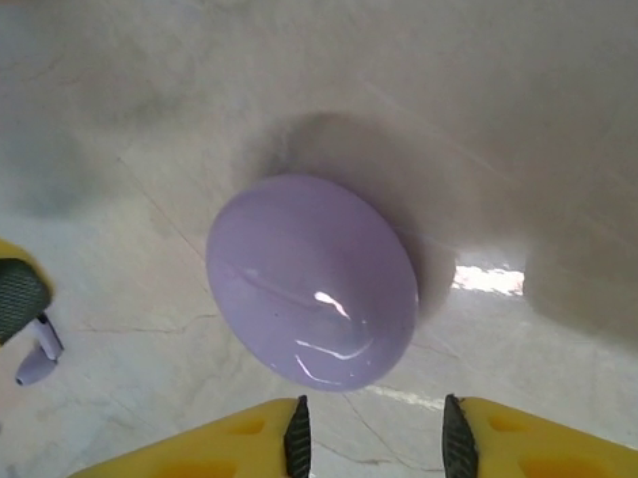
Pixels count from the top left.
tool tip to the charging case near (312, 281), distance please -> About 28 millimeters from the charging case near (312, 281).
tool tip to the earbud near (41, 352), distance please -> About 214 millimeters from the earbud near (41, 352).
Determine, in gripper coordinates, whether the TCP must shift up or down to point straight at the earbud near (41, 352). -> Go down.
